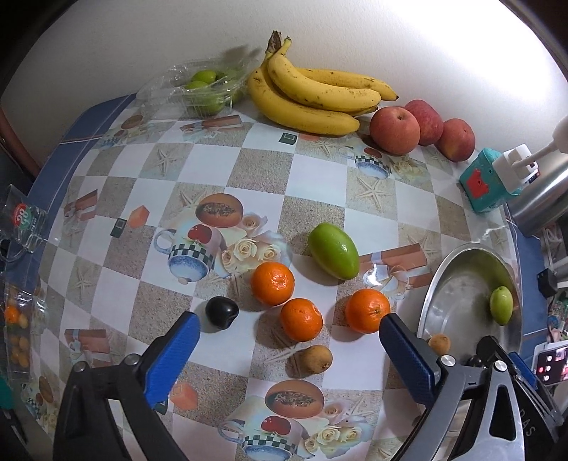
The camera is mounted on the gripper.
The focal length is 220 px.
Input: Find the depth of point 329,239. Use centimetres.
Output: The depth is 18.0 cm.
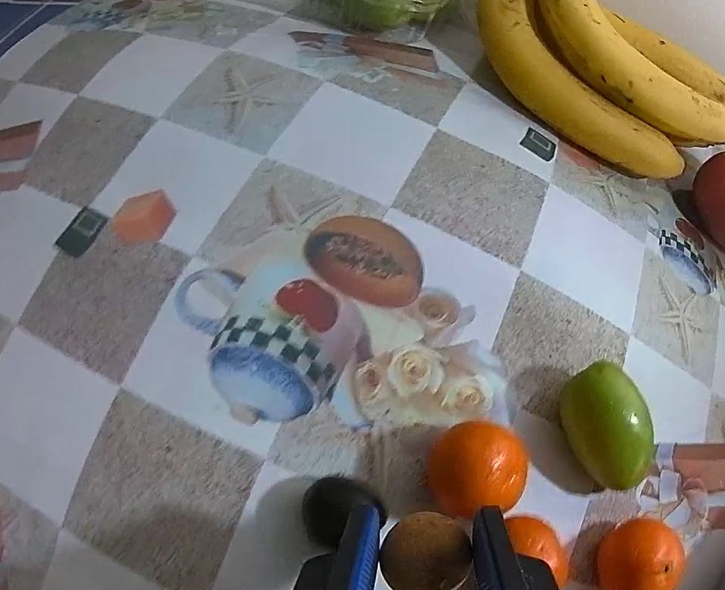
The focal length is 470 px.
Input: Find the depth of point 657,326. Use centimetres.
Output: The depth is 21.0 cm.
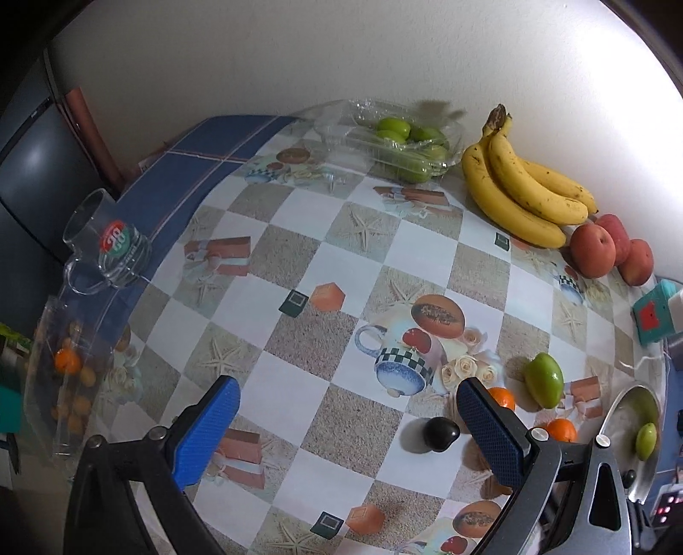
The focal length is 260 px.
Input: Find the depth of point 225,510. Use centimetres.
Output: The depth is 15.6 cm.
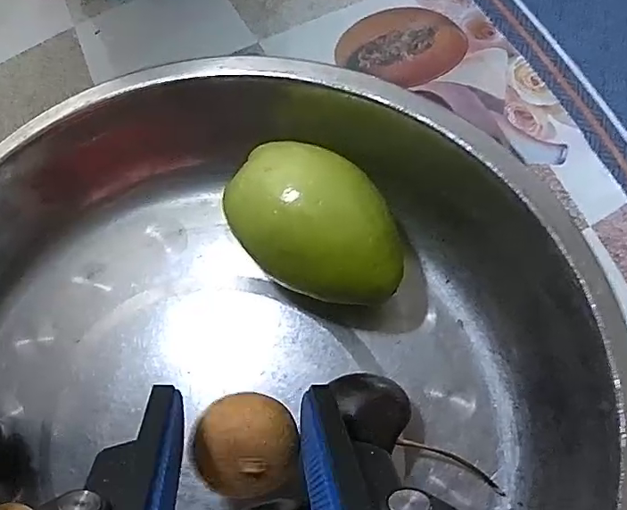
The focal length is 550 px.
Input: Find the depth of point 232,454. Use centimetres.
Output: The depth is 11.5 cm.
